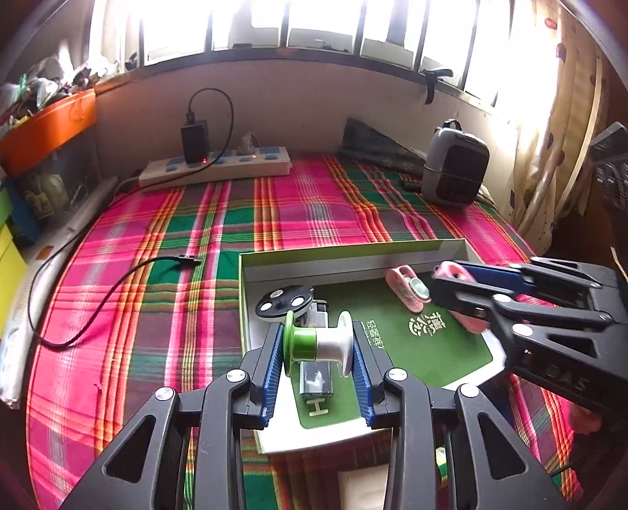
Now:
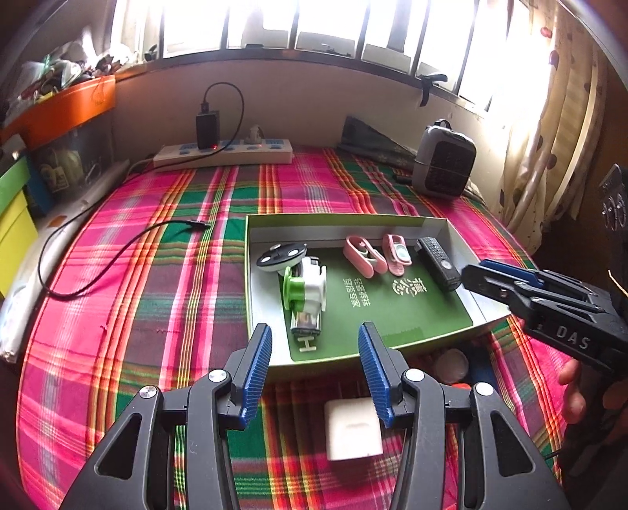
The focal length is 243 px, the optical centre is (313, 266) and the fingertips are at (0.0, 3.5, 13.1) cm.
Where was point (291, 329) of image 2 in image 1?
[300, 393]
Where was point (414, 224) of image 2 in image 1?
[430, 247]
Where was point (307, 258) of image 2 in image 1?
[313, 303]
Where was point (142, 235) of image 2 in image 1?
[128, 275]
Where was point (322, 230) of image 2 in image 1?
[328, 265]
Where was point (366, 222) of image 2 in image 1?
[379, 251]
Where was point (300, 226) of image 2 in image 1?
[302, 261]
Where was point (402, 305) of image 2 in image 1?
[419, 347]
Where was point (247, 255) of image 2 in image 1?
[243, 298]
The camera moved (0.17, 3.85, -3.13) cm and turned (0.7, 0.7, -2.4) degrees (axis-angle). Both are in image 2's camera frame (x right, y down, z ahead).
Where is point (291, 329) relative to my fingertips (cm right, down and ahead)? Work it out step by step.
Same point in image 1: (300, 393)
Lens distortion: too large to triangulate
Depth: about 17.2 cm
Right of the camera = (x - centre x) * depth / focal length = (291 - 313) * 17.2 / 243 = -1.6 cm
Down from the camera = (y - centre y) * depth / focal length = (329 - 266) * 17.2 / 243 = 4.5 cm
Offset = (right, down, depth) - fingertips = (-1.6, 4.5, 17.2) - (0.0, 3.5, 13.1) = (-1.6, 1.0, 4.1) cm
Is that point where the fingertips would close? no
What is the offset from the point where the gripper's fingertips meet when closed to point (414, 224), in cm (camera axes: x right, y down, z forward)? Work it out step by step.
Same point in image 1: (430, 247)
Lens distortion: too large to triangulate
Depth: about 26.7 cm
Right of the camera: about 12.0 cm
Down from the camera: about -5.1 cm
Offset = (right, down, depth) - fingertips = (12.0, -5.1, 26.7) - (0.0, 3.5, 13.1) = (12.0, -8.6, 13.6) cm
Is that point where the fingertips would close? no
